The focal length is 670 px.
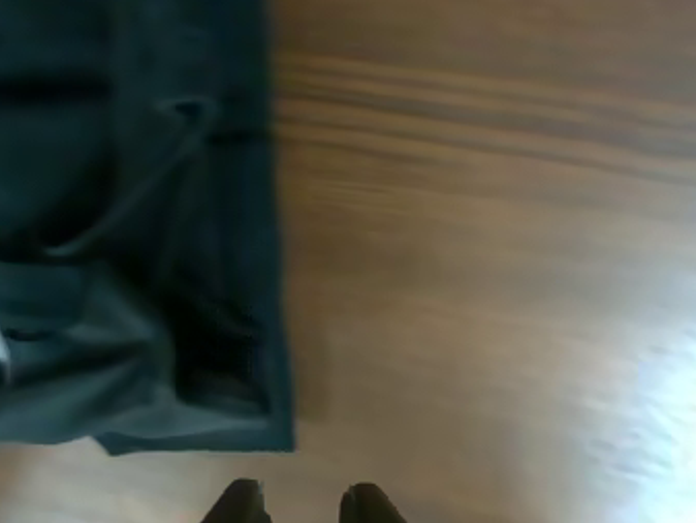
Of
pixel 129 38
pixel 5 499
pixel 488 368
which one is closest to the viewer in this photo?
pixel 129 38

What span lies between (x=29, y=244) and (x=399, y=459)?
0.204 metres

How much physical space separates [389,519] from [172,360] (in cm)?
19.8

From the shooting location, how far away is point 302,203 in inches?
11.59

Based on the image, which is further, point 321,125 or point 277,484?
point 277,484

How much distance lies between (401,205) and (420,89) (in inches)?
1.91

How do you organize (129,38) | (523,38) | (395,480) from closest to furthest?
(129,38) → (523,38) → (395,480)

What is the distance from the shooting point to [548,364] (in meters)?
0.300

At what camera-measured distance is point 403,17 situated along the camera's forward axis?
0.836 ft

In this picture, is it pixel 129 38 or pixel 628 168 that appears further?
pixel 628 168

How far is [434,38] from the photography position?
0.838ft

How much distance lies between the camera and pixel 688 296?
0.275 metres

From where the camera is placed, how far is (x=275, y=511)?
37.6 centimetres

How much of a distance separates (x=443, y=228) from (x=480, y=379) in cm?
7.5

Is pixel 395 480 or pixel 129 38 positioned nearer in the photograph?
pixel 129 38

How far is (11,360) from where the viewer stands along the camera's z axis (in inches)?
10.48

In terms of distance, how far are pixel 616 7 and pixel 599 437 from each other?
0.601 feet

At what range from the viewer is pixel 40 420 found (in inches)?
10.47

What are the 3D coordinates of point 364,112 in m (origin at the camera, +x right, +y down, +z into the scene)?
(0.006, -0.060, 0.272)

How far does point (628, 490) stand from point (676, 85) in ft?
0.605

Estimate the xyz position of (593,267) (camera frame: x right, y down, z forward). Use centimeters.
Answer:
(9.9, 0.3, 27.8)

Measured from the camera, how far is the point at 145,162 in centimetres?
23.9

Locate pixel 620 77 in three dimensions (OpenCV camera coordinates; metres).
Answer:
(0.097, -0.066, 0.248)
